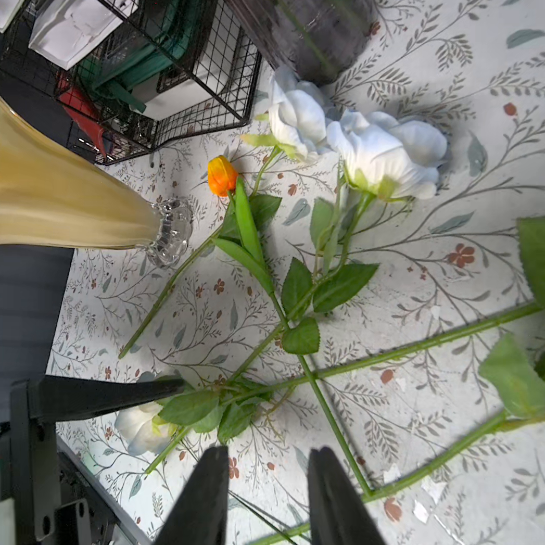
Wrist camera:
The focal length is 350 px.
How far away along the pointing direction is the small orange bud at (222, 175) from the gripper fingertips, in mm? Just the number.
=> 318
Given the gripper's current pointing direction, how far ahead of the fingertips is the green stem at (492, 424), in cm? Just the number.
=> 8.0
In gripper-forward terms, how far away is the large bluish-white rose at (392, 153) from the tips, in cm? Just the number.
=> 17.3
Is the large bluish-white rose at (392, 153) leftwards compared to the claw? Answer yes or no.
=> No
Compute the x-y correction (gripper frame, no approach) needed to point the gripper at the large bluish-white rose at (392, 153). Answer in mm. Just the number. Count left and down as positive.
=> [-77, -47]
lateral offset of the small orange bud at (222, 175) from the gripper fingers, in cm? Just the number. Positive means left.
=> 5.6
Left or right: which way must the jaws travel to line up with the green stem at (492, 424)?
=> right
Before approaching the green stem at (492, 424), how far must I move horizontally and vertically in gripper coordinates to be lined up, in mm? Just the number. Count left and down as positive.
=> [-127, 79]
